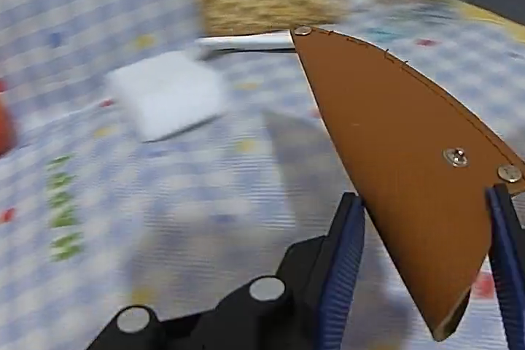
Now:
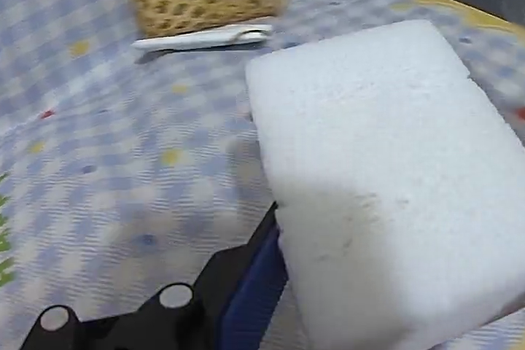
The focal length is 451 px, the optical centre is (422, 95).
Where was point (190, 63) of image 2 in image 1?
[255, 63]
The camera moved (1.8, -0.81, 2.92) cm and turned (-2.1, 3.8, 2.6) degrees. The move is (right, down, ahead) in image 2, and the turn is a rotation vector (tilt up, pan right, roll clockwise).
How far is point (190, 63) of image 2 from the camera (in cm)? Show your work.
Match in image 1: (255, 63)
Lens distortion: too large to triangulate
Depth ≈ 33.3 cm
